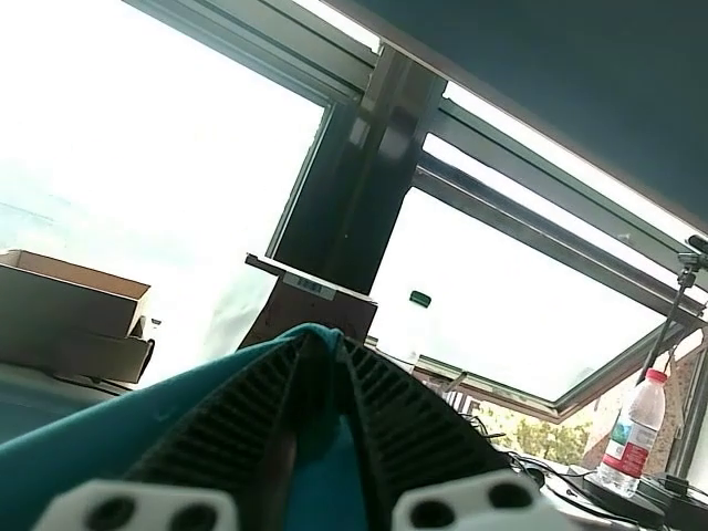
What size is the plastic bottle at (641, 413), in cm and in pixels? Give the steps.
Actual span: about 21.3 cm
Edge pixels: (612, 490), (658, 370)
Span in the image = sqrt((658 - 612)^2 + (490 - 370)^2) = 129 px
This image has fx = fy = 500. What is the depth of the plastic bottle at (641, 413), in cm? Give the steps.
Depth = focal length * actual span / span in the image = 500 * 21.3 / 129 = 82.6 cm
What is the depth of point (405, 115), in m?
0.913
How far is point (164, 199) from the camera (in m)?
0.837
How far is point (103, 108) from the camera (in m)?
0.796
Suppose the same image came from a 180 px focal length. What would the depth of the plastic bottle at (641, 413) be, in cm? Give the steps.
Depth = focal length * actual span / span in the image = 180 * 21.3 / 129 = 29.7 cm
